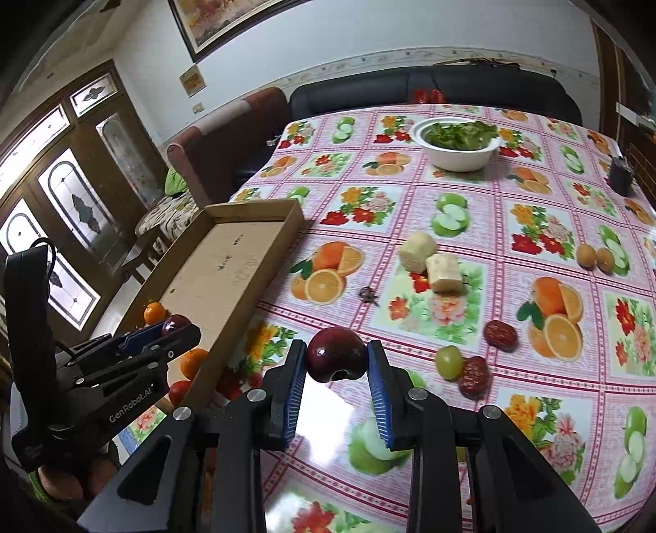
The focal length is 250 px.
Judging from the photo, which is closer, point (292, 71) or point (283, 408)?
point (283, 408)

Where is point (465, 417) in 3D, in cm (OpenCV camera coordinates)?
(4.2, 4.3, 6.5)

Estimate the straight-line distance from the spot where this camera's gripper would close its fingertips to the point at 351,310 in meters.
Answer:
0.109

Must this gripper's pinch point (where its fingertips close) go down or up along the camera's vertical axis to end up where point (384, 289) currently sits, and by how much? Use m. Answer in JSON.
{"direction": "up", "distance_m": 0.030}

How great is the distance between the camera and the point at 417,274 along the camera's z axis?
0.242 meters

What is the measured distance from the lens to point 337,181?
39.7 cm

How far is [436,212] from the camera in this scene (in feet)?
0.949

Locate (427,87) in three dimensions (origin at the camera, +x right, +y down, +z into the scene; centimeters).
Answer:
(49.2, -104.4, 98.5)

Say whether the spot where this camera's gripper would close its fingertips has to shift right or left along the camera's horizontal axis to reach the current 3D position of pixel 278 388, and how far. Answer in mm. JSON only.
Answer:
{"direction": "left", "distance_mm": 22}

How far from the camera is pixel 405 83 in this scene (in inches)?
40.96

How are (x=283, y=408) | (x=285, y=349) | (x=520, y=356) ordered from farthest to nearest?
(x=285, y=349), (x=520, y=356), (x=283, y=408)

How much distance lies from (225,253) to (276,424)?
12.74 inches

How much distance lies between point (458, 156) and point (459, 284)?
204 mm

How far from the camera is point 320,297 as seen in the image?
0.257 m

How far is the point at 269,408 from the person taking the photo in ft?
0.252

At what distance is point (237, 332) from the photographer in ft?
0.789

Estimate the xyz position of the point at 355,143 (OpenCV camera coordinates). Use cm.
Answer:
(4.2, -28.5, 46.1)

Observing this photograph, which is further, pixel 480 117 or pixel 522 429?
pixel 480 117

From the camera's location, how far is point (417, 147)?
1.316ft

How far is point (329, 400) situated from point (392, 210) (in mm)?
239

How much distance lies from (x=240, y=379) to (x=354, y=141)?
0.474 metres

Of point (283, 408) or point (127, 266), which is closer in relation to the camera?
point (283, 408)

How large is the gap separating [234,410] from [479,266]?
243 mm

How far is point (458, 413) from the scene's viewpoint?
0.221 feet

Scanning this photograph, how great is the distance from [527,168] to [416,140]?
0.203 metres

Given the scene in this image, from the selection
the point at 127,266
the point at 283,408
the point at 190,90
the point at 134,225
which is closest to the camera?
the point at 283,408

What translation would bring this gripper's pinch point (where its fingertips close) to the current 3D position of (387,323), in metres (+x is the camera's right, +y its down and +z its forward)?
(0.045, 0.000, 0.088)
